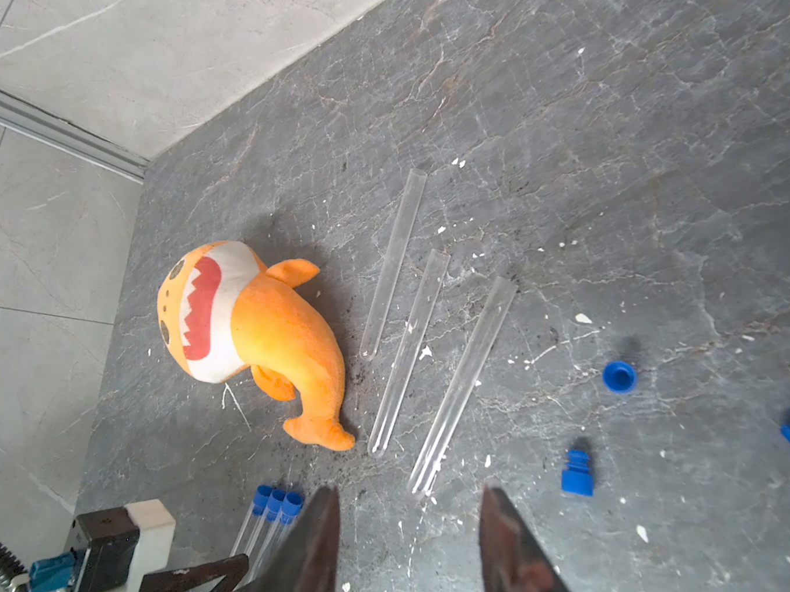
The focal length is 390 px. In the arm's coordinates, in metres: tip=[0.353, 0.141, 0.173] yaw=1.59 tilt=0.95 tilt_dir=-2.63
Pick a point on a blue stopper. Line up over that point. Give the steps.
Blue stopper: pixel (575, 475)
Going straight down, the gripper lands at: (568, 463)
Error right in the picture ≈ 0.003 m
Error up in the picture ≈ -0.005 m
Picture right, in the arm's axes = (cos(yaw), sin(yaw)) = (cos(1.59), sin(1.59)) = (-0.019, 1.000)
Picture up, in the arm's axes = (-sin(yaw), cos(yaw)) = (-1.000, -0.019)
Move = error right × picture right + error up × picture up = 0.003 × (-0.019, 1.000) + (-0.005) × (-1.000, -0.019) = (0.005, 0.003) m
Target = tip + move = (0.353, 0.141) + (0.005, 0.003) = (0.358, 0.144) m
Length of the move = √(0.005² + 0.003²) = 0.006 m
Lined up to begin with (within 0.02 m)? 0.006 < 0.02, so yes
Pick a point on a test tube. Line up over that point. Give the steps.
Test tube: pixel (264, 490)
Going straight down, the gripper lands at: (568, 463)
Error right in the picture ≈ -0.262 m
Error up in the picture ≈ -0.033 m
Picture right, in the arm's axes = (cos(yaw), sin(yaw)) = (cos(1.59), sin(1.59)) = (-0.019, 1.000)
Picture up, in the arm's axes = (-sin(yaw), cos(yaw)) = (-1.000, -0.019)
Move = error right × picture right + error up × picture up = -0.262 × (-0.019, 1.000) + (-0.033) × (-1.000, -0.019) = (0.038, -0.261) m
Target = tip + move = (0.353, 0.141) + (0.038, -0.261) = (0.391, -0.120) m
Length of the move = √(0.038² + (-0.261)²) = 0.264 m
Lined up to begin with (within 0.02 m)? 0.264 ≥ 0.02, so no
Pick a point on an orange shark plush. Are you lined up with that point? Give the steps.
Orange shark plush: pixel (237, 319)
Going straight down, the gripper lands at: (568, 463)
Error right in the picture ≈ -0.228 m
Error up in the picture ≈ 0.091 m
Picture right, in the arm's axes = (cos(yaw), sin(yaw)) = (cos(1.59), sin(1.59)) = (-0.019, 1.000)
Picture up, in the arm's axes = (-sin(yaw), cos(yaw)) = (-1.000, -0.019)
Move = error right × picture right + error up × picture up = -0.228 × (-0.019, 1.000) + 0.091 × (-1.000, -0.019) = (-0.087, -0.230) m
Target = tip + move = (0.353, 0.141) + (-0.087, -0.230) = (0.266, -0.089) m
Length of the move = √((-0.087)² + (-0.230)²) = 0.246 m
Lined up (within 0.02 m)? 0.246 ≥ 0.02, so no
